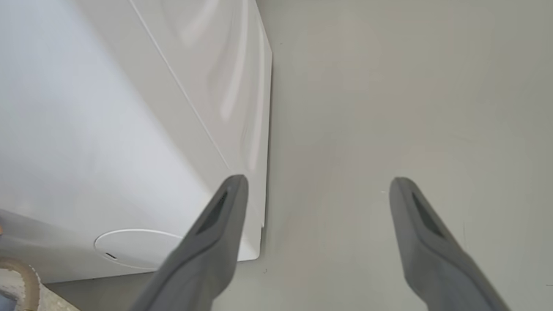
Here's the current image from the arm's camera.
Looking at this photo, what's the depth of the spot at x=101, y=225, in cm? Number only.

35.9

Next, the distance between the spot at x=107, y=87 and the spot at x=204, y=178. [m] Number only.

0.114

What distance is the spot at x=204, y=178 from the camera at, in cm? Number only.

30.6

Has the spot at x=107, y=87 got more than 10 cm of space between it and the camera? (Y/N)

Y.

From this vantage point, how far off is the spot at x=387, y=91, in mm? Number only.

539

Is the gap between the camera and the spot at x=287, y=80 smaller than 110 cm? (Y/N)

Y.

